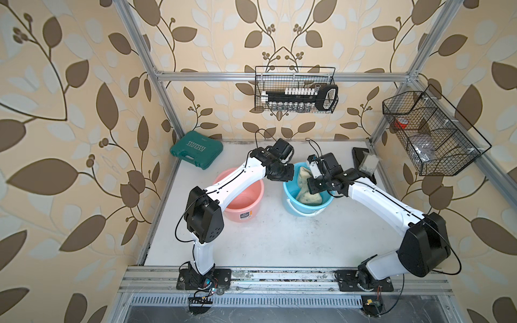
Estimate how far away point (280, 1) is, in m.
0.734
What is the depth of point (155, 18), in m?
0.776
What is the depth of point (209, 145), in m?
1.155
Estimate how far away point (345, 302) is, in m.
0.709
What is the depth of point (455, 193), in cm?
73.5
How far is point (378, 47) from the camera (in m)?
0.848
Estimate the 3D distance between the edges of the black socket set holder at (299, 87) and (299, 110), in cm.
10.1
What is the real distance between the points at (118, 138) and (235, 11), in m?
0.644
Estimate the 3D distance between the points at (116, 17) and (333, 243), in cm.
122.7
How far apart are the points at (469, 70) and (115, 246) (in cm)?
138.7
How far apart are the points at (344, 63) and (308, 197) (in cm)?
62.6
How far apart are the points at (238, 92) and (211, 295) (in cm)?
89.0
